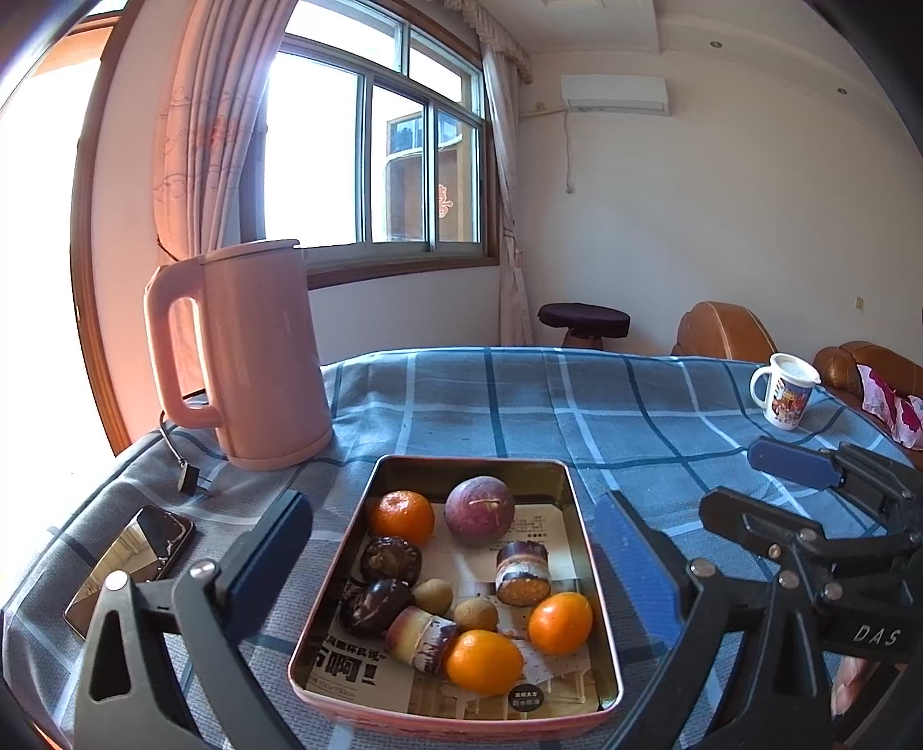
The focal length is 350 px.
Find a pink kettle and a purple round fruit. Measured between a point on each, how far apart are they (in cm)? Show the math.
Pink kettle: at (267, 409), depth ≈ 32.1 cm
Purple round fruit: at (479, 506), depth ≈ 22.5 cm
Offset across the image ≈ 21.1 cm
Depth offset = 32.1 − 22.5 = 9.6 cm
Straight-line distance = √(offset across the image² + depth offset²) = √(21.1² + 9.6²) = 23.2 cm
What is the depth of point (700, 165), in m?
1.592
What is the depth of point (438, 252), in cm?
189.7
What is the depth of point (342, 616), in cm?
16.1
